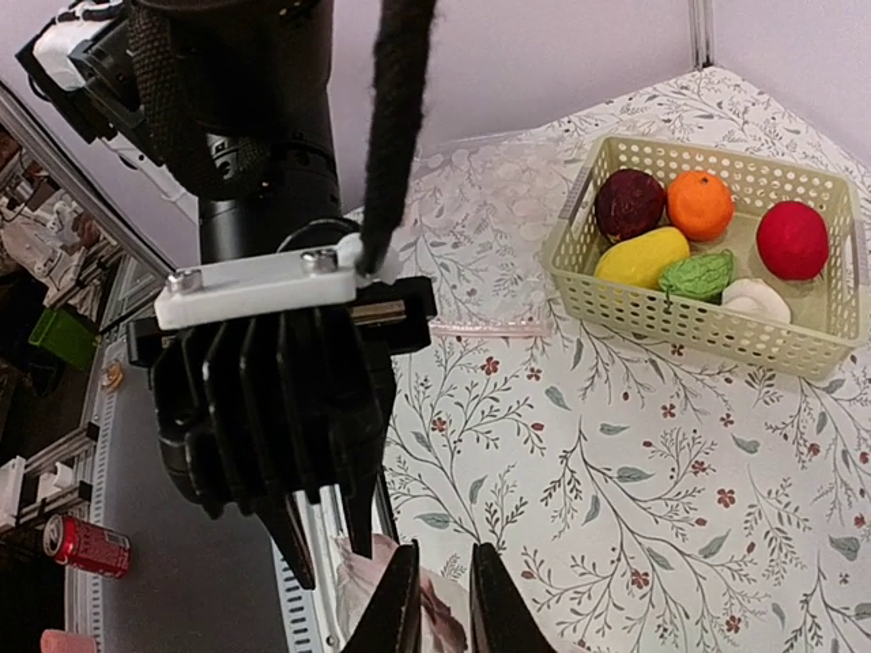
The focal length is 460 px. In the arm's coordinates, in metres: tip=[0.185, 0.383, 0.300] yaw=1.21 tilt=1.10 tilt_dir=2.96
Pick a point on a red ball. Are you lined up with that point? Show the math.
Red ball: pixel (794, 234)
Spot straight below the gripper: (567, 594)
Error right in the picture ≈ 0.271 m
Error up in the picture ≈ 0.245 m
Picture right, in the arm's axes = (cos(yaw), sin(yaw)) = (cos(1.21), sin(1.21)) = (0.353, 0.936)
Picture up, in the arm's axes = (-sin(yaw), cos(yaw)) = (-0.936, 0.353)
Move = error right × picture right + error up × picture up = 0.271 × (0.353, 0.936) + 0.245 × (-0.936, 0.353) = (-0.134, 0.340) m
Target = tip + move = (0.185, 0.383) + (-0.134, 0.340) = (0.051, 0.723) m
Distance to move = √((-0.134)² + 0.340²) = 0.365 m
Lined up (within 0.02 m)? 0.365 ≥ 0.02, so no
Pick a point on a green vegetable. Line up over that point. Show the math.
Green vegetable: pixel (700, 278)
Spot straight below the gripper: (567, 594)
Error right in the picture ≈ 0.158 m
Error up in the picture ≈ 0.220 m
Picture right, in the arm's axes = (cos(yaw), sin(yaw)) = (cos(1.21), sin(1.21)) = (0.353, 0.936)
Picture up, in the arm's axes = (-sin(yaw), cos(yaw)) = (-0.936, 0.353)
Move = error right × picture right + error up × picture up = 0.158 × (0.353, 0.936) + 0.220 × (-0.936, 0.353) = (-0.150, 0.226) m
Target = tip + move = (0.185, 0.383) + (-0.150, 0.226) = (0.035, 0.609) m
Distance to move = √((-0.150)² + 0.226²) = 0.271 m
Lined up before moving (within 0.02 m)? 0.271 ≥ 0.02, so no
